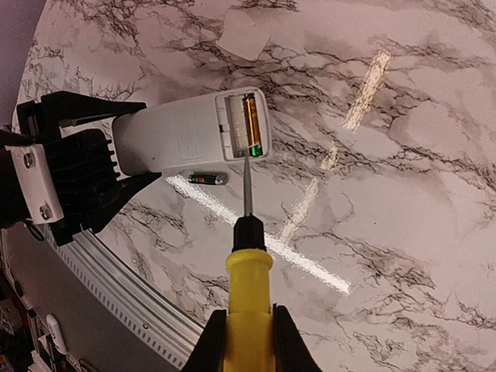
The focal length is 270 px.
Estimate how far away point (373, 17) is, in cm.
19.4
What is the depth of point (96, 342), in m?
0.449
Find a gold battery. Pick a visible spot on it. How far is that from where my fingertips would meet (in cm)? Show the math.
Where the fingertips would meet: at (247, 317), depth: about 9.4 cm
Gold battery: at (256, 150), depth: about 19.1 cm
Ahead = object depth - fingertip depth = 19.1 - 9.4 = 9.7 cm
Right of the fingertips: about 0.8 cm
Down from the fingertips: about -7.5 cm
Straight-line distance = sqrt(ahead^2 + right^2 + down^2) = sqrt(9.7^2 + 0.8^2 + (-7.5)^2) = 12.3 cm
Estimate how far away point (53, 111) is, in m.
0.141
